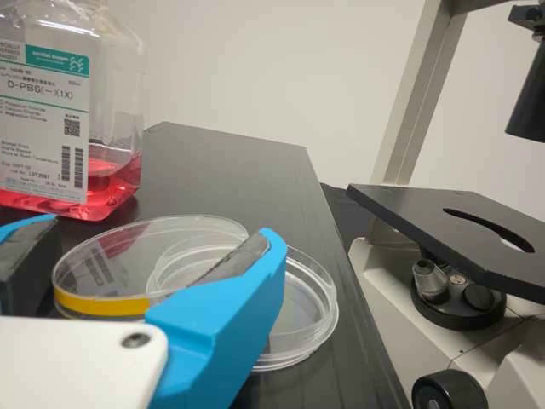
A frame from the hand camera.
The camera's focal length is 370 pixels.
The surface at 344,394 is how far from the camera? Somewhere near 5.9 in.
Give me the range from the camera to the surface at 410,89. I'd say 15.5 in.
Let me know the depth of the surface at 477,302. I'd say 12.2 in.
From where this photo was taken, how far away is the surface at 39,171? Somewhere near 9.3 in.
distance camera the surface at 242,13 Looks like 39.9 in.
